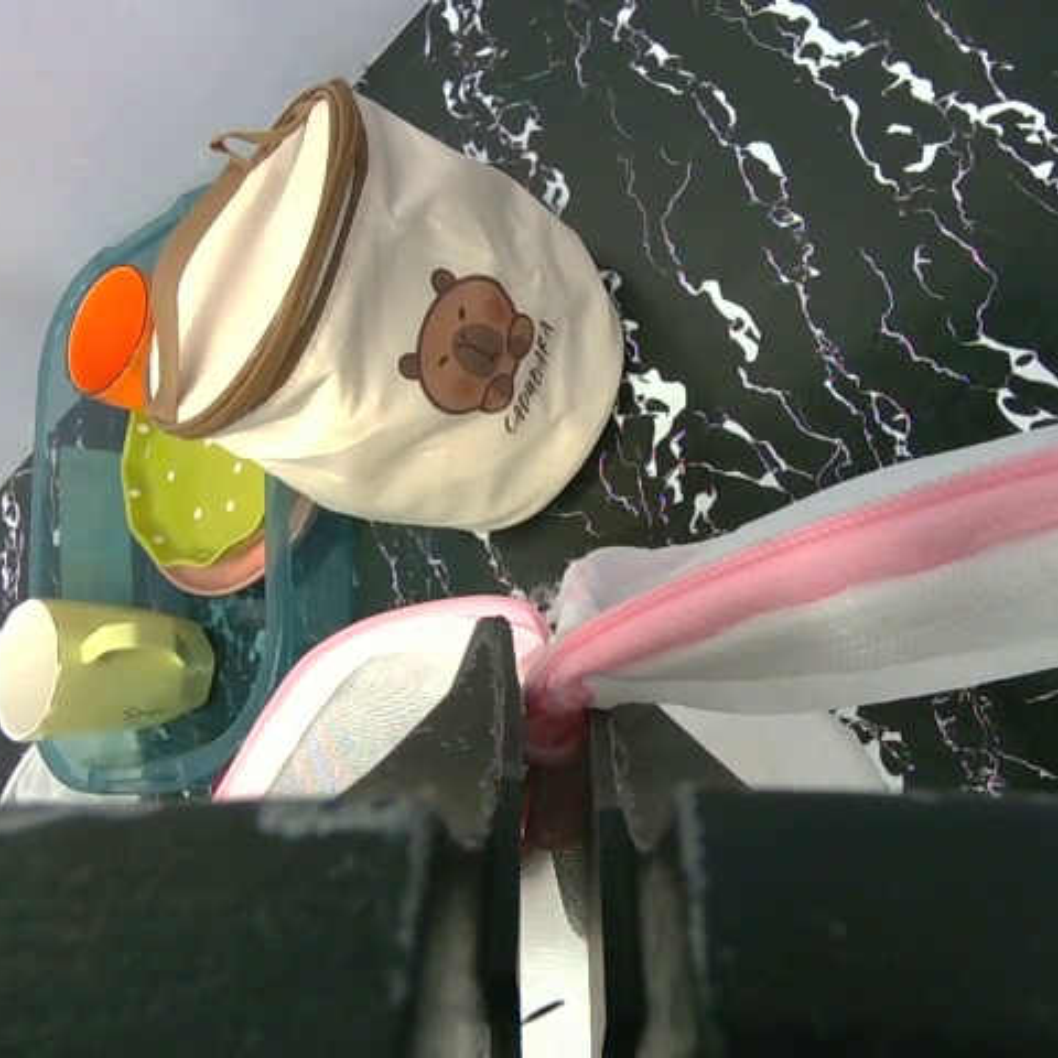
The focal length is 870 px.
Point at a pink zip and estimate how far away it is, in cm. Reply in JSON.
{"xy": [940, 523], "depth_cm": 9.6}
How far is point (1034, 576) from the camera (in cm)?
9.7
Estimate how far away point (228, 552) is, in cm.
55.4
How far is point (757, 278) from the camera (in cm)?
42.3
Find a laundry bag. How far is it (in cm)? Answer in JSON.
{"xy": [380, 325], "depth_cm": 35.6}
